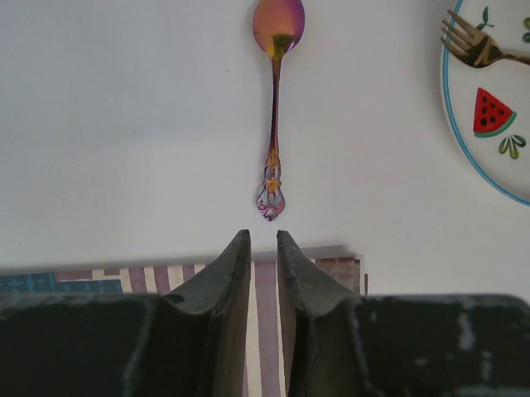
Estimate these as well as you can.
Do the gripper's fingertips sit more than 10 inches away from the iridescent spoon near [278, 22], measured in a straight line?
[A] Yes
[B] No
[B]

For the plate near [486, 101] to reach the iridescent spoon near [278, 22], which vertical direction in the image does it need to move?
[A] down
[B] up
[B]

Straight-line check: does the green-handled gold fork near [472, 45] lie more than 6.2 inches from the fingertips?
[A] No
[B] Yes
[B]

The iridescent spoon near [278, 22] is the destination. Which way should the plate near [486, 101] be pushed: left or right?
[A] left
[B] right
[A]

